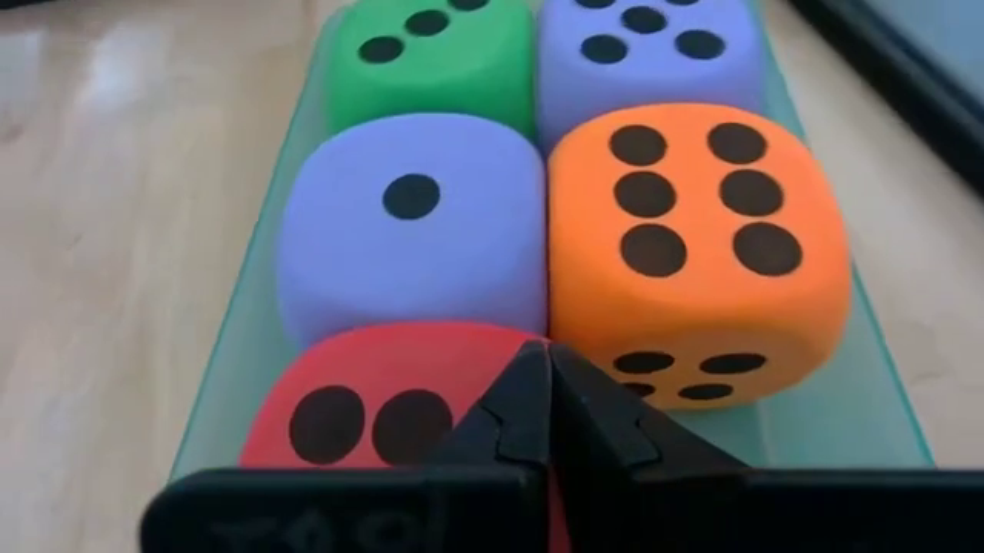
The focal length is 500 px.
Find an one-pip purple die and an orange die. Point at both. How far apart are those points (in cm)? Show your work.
One-pip purple die: at (415, 229), depth ≈ 11.5 cm
Orange die: at (701, 260), depth ≈ 10.3 cm
Offset in the image plane ≈ 6.1 cm
Depth offset = 11.5 − 10.3 = 1.2 cm
Total distance = √(offset in the image plane² + depth offset²) = √(6.1² + 1.2²) = 6.2 cm
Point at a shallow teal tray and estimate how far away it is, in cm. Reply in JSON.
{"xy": [838, 423], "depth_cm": 13.2}
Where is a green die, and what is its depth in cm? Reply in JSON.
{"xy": [428, 54], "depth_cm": 14.5}
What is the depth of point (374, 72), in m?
0.144
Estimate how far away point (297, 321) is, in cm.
11.4
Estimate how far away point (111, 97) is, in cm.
19.0
